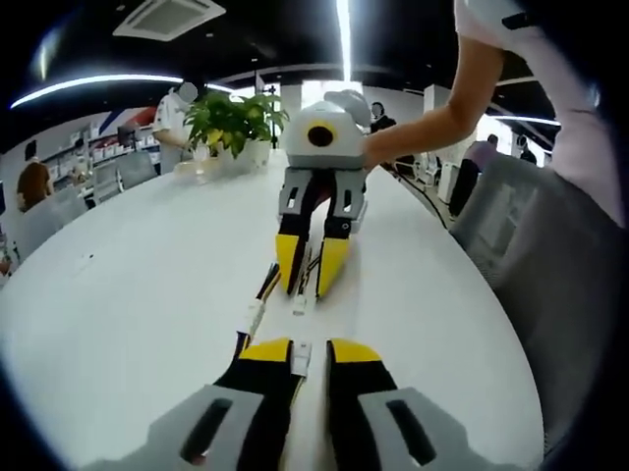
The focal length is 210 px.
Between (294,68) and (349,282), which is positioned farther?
(294,68)

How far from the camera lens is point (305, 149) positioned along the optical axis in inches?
7.10

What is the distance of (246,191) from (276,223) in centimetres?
21.3

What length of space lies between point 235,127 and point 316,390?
0.686 m

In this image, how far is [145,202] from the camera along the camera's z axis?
1.485ft

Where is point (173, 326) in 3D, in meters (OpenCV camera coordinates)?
(-0.114, 0.068, 0.132)

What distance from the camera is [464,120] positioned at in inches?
9.39

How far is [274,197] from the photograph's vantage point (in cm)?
42.0

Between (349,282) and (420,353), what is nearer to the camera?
(420,353)

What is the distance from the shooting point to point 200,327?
136mm

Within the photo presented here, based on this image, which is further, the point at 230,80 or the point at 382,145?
the point at 230,80

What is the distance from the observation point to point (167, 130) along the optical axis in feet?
2.981

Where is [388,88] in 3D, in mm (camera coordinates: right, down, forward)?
(2029, -4174, 4170)

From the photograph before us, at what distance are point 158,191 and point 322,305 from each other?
27.51 inches

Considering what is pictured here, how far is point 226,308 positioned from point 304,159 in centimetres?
15.5

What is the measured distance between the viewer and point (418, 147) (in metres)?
0.282

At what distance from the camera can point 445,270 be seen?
0.674ft

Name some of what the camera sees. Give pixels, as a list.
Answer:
- white table [128, 294]
